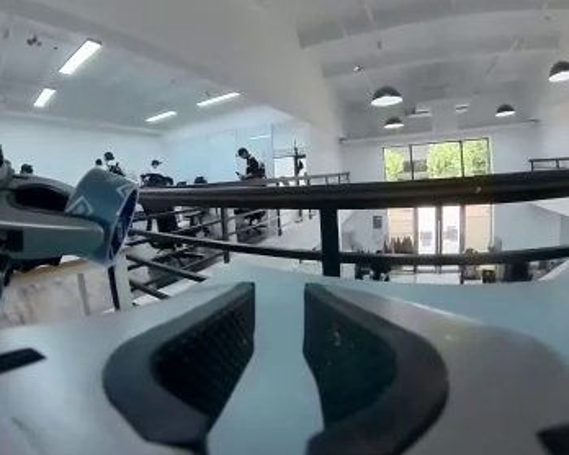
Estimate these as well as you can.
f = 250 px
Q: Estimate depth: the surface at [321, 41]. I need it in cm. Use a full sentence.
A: Seen from the camera, the surface at [321, 41] lies at a depth of 363 centimetres.
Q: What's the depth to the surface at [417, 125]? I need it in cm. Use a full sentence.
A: Relative to the camera, the surface at [417, 125] sits at a depth of 528 centimetres.
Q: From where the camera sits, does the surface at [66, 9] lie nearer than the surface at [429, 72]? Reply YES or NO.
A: YES
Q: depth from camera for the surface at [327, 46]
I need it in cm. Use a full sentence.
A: The distance from the camera to the surface at [327, 46] is 392 centimetres.
